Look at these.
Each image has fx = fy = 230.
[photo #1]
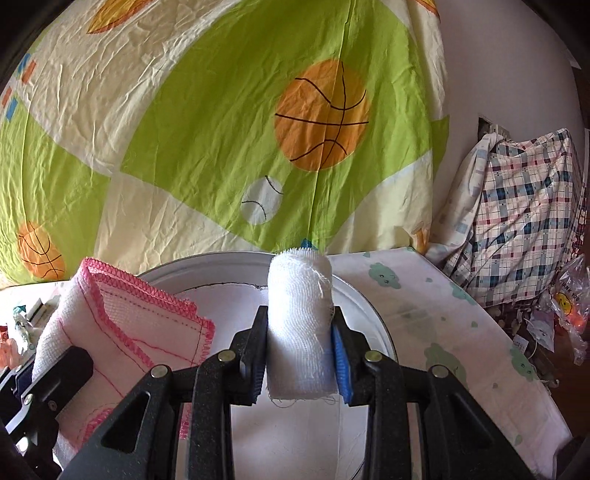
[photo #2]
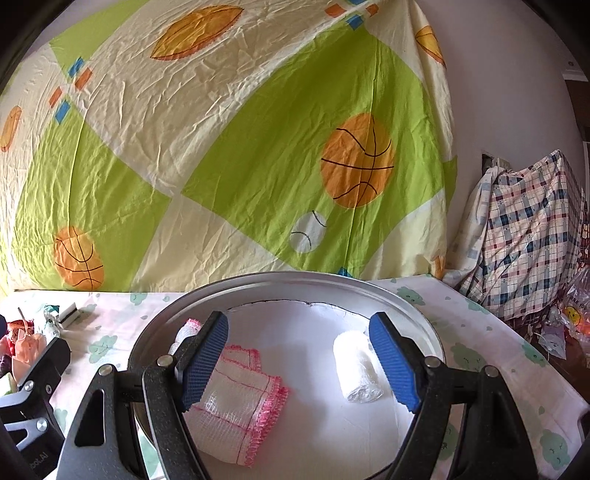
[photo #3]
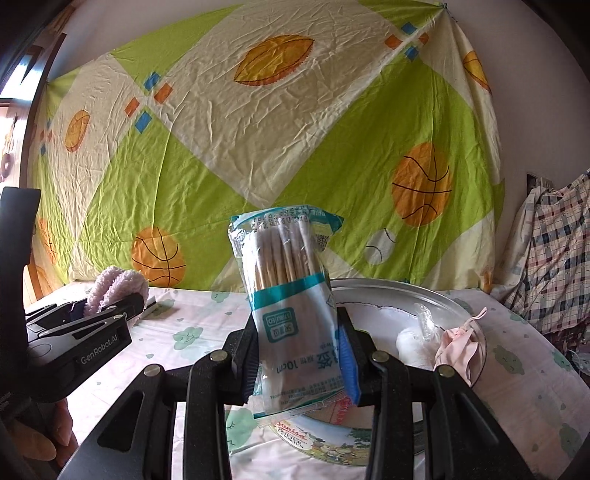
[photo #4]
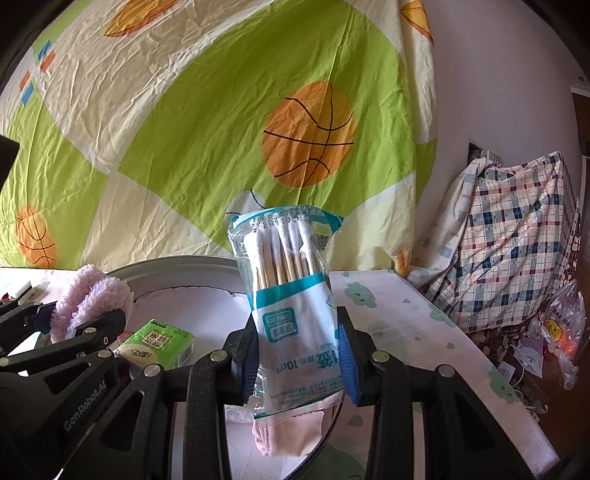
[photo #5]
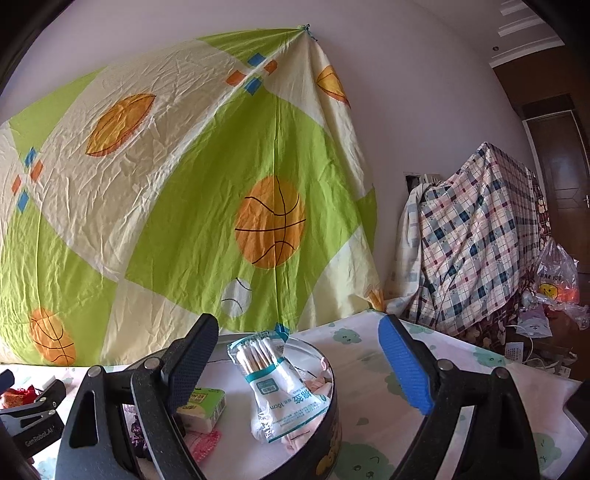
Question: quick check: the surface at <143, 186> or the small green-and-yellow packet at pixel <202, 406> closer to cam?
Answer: the small green-and-yellow packet at pixel <202, 406>

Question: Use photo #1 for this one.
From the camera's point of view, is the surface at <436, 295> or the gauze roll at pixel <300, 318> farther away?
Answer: the surface at <436, 295>

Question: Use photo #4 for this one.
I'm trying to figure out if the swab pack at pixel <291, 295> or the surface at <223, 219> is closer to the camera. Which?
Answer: the swab pack at pixel <291, 295>

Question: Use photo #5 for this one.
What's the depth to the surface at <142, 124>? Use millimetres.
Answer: 290 mm

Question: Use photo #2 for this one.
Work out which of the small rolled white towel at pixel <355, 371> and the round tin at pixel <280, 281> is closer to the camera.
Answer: the small rolled white towel

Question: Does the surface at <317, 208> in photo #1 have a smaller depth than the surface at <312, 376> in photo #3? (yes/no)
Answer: no

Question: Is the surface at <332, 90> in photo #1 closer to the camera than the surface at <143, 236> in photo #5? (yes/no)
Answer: yes

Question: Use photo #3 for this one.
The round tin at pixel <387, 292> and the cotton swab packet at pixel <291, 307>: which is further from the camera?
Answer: the round tin

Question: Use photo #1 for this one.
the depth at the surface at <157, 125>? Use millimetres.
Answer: 211 mm

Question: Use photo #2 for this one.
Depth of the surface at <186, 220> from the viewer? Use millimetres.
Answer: 328 mm

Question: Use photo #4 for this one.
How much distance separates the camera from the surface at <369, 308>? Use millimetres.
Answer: 299 mm

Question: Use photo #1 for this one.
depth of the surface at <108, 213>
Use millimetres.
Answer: 247 mm

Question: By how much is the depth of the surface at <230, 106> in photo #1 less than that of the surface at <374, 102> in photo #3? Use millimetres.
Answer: 84 mm

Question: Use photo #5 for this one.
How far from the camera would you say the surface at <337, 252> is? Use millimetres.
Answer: 433 mm

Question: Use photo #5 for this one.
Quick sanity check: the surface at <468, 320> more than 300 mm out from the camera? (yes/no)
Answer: yes

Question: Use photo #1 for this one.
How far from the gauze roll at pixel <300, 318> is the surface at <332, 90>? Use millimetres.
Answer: 288 mm

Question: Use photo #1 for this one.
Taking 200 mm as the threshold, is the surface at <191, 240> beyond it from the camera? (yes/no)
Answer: yes

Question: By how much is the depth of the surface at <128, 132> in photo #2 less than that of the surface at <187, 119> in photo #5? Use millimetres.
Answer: 91 mm

